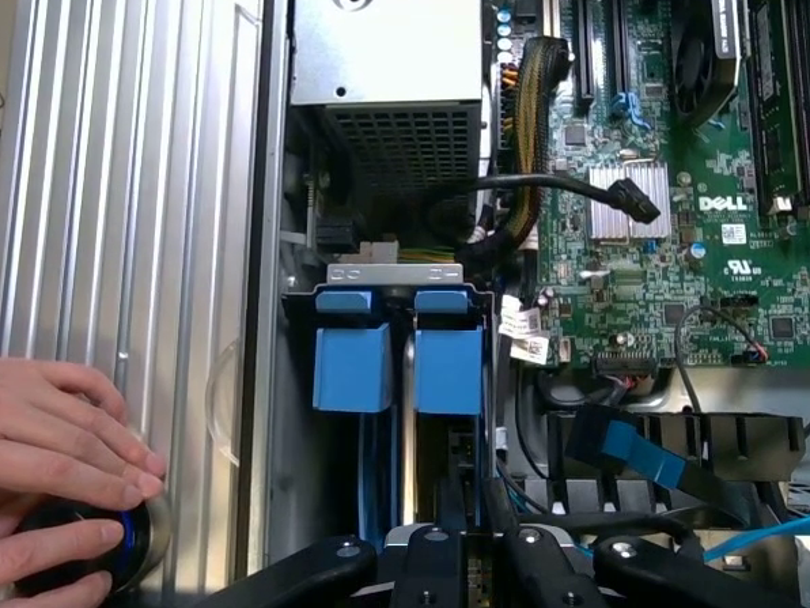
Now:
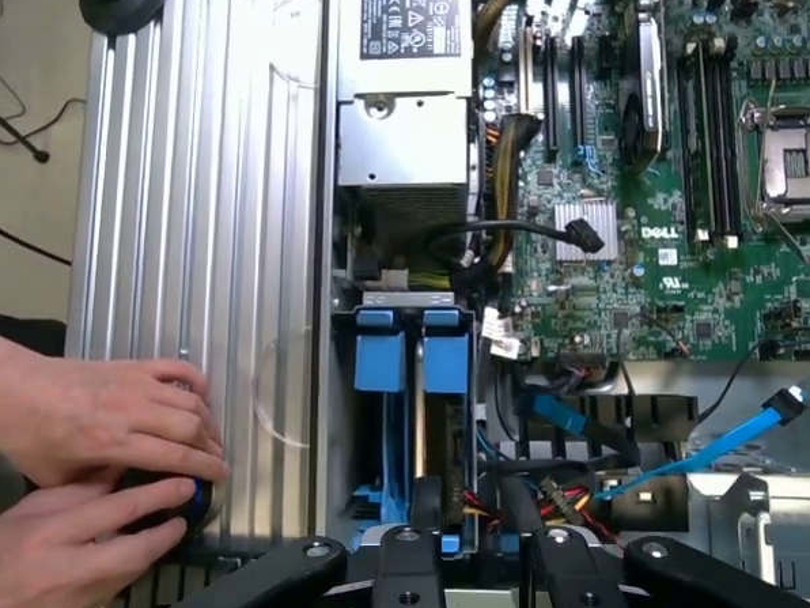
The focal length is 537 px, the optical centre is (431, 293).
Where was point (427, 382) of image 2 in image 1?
[420, 397]
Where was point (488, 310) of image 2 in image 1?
[507, 299]
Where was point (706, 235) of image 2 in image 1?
[787, 205]
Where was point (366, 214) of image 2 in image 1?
[337, 159]
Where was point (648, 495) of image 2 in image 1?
[738, 559]
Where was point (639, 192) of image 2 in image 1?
[695, 153]
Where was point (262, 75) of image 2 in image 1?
[226, 18]
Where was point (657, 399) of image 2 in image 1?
[744, 420]
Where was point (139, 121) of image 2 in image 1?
[75, 74]
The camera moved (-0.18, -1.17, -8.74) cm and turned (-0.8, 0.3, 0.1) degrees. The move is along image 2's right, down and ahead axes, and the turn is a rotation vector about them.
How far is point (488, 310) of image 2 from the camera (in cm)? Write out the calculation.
In image 1: (507, 299)
Lens distortion: small
Without the rotation = (507, 299) rotated by (0.8, -0.3, -0.1) degrees = (504, 291)
Disparity in y = 291 - 310 = -19 px
Pixels from centre = 291 - 293 = -2 px
Depth = (focal length × move down - pixels from centre × move ahead) / disparity = (537 × (-1.17) - (-2) × (-8.74)) / (-19) = (-628.29 - 17.48) / (-19) = -645.77 / (-19) = 34.0 cm
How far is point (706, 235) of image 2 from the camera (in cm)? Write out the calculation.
In image 1: (787, 205)
Lens distortion: small
Without the rotation = (787, 205) rotated by (0.8, -0.3, -0.1) degrees = (784, 197)
Disparity in x = 784 - 706 = 78 px
Pixels from centre = 784 - 431 = 353 px
Depth = (focal length × move right - pixels from centre × move ahead) / disparity = (537 × (-0.18) - 353 × (-8.74)) / 78 = (-96.66 - (-3085.22)) / 78 = 2988.56 / 78 = 38.3 cm
